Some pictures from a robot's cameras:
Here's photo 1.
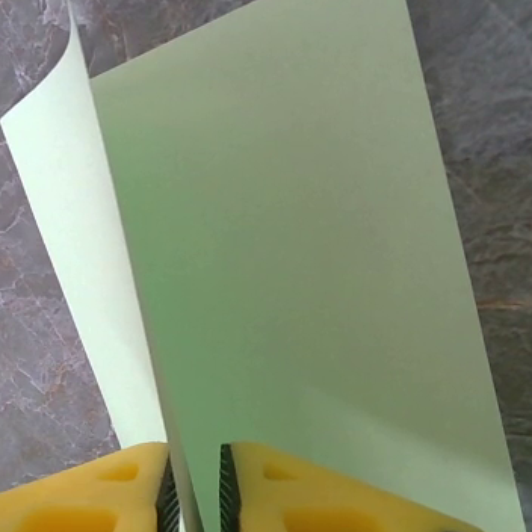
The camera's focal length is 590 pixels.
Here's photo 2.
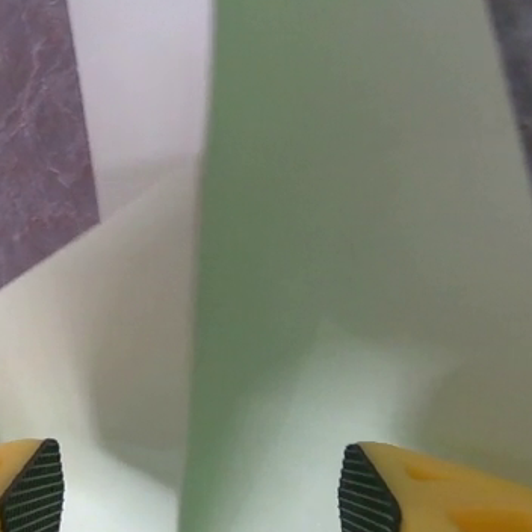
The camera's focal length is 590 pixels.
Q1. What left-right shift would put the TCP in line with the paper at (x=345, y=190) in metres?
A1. Right 0.024 metres.

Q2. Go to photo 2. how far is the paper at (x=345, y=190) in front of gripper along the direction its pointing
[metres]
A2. Around 0.026 metres.

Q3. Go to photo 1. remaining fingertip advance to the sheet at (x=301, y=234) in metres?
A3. Around 0.019 metres.

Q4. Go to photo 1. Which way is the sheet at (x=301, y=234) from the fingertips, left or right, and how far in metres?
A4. Right 0.016 metres.

